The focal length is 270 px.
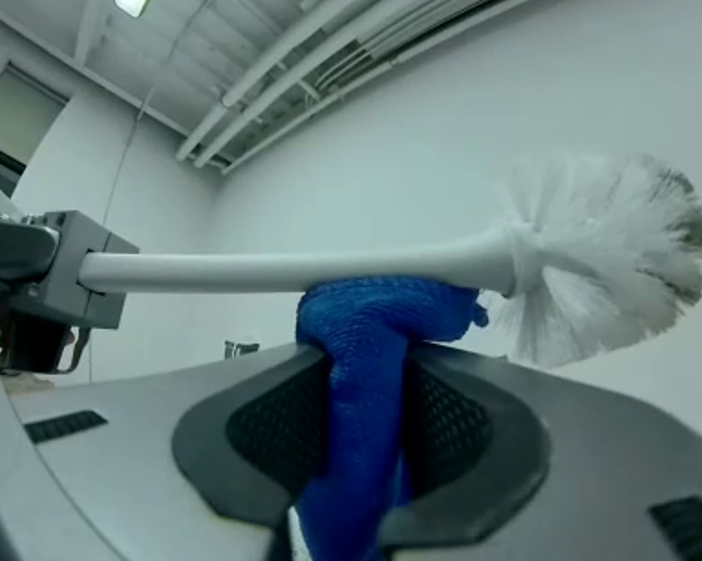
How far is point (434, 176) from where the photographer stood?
3.112ft

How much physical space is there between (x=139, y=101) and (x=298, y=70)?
1.560 metres

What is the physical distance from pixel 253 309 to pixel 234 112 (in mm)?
1441

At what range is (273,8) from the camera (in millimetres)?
1135

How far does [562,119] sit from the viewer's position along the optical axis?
640 mm

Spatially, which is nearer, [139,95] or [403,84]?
[403,84]

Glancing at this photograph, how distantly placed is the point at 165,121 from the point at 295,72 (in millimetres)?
1440

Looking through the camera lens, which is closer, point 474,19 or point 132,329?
point 474,19

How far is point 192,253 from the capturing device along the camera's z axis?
223.9 centimetres

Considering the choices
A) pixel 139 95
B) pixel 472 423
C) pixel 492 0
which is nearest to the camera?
pixel 472 423

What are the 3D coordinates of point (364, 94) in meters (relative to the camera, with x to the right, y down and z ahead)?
(0.068, -1.061, 1.340)

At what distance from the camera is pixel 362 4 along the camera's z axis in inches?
35.85

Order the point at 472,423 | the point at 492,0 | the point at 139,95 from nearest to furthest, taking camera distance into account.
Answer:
1. the point at 472,423
2. the point at 492,0
3. the point at 139,95

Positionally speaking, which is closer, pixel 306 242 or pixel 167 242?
pixel 306 242

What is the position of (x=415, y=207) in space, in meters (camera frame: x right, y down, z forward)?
(0.241, -0.266, 0.979)

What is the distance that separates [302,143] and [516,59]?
134.4 cm

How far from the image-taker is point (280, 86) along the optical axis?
1377 mm

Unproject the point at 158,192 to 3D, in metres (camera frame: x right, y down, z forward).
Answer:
(-1.647, -0.651, 2.011)

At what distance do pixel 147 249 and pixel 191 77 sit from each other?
141.1cm

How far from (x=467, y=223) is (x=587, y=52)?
0.821 meters

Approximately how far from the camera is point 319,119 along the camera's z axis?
1.585 m

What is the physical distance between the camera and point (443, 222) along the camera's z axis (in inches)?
35.22

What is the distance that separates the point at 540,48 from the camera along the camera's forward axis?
2.265ft
